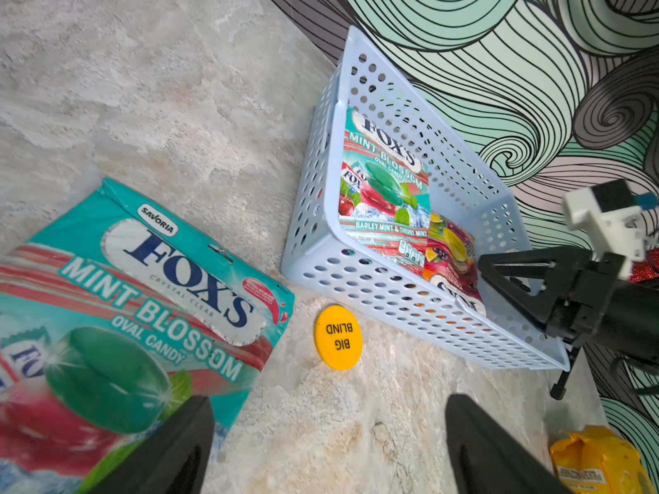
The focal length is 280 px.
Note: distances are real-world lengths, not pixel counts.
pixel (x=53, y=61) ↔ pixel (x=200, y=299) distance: 17.7 centimetres
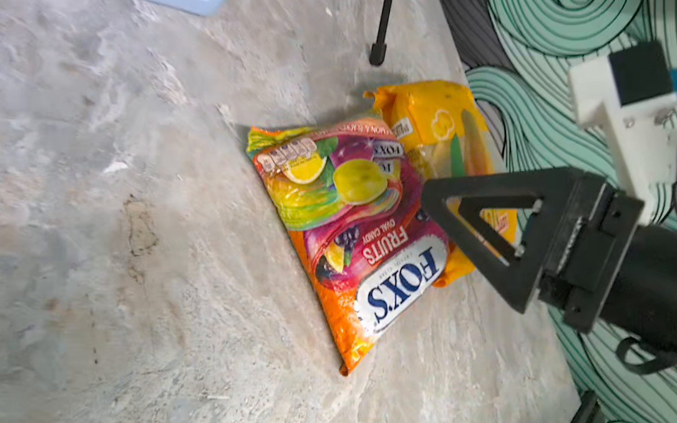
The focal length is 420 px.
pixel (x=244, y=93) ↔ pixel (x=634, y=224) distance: 24.7 centimetres
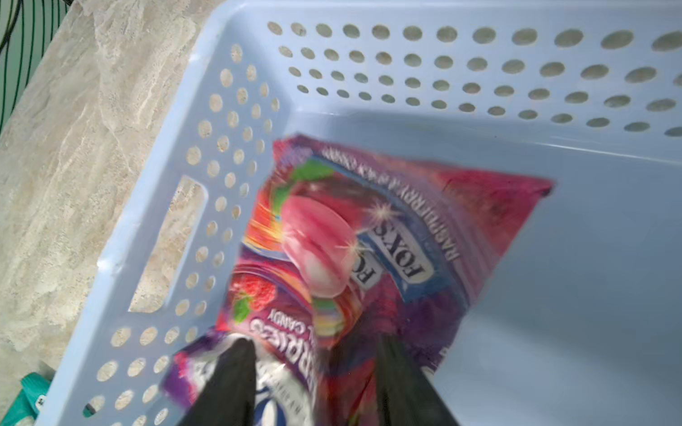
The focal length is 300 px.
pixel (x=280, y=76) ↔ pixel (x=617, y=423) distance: 24.3 centimetres
